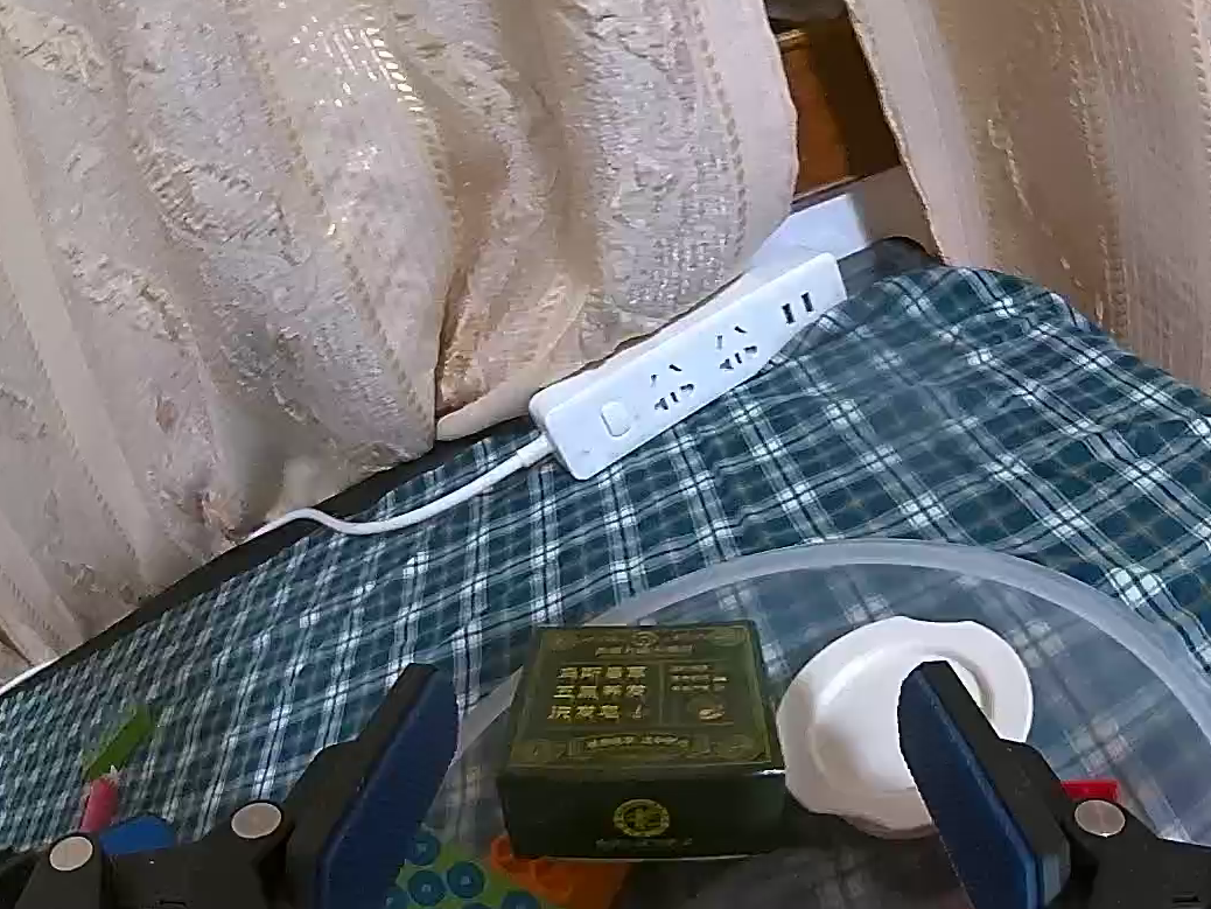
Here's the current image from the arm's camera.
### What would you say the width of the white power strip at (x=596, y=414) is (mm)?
My estimate is 46 millimetres.

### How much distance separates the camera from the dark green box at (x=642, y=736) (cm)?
Roughly 16.0 centimetres.

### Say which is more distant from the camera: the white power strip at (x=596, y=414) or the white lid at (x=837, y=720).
It's the white power strip.

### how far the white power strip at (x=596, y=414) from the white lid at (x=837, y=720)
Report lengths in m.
They're about 0.224 metres apart.

